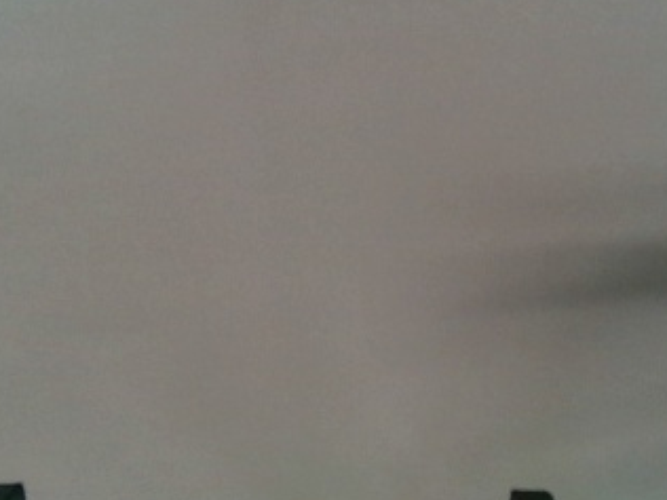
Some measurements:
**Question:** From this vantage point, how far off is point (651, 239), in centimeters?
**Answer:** Somewhere near 59.6cm.

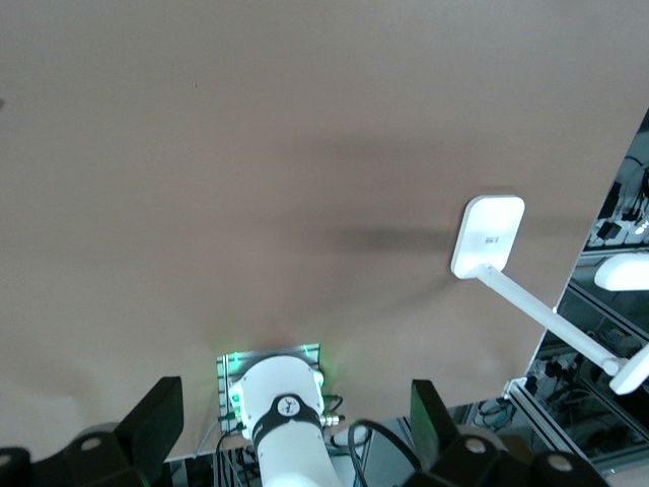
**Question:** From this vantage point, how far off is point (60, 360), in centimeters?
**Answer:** Somewhere near 62.9cm.

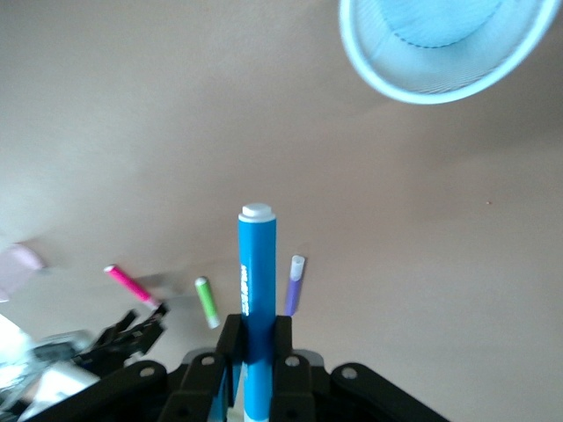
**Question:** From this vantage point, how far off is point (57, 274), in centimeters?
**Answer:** Somewhere near 78.3cm.

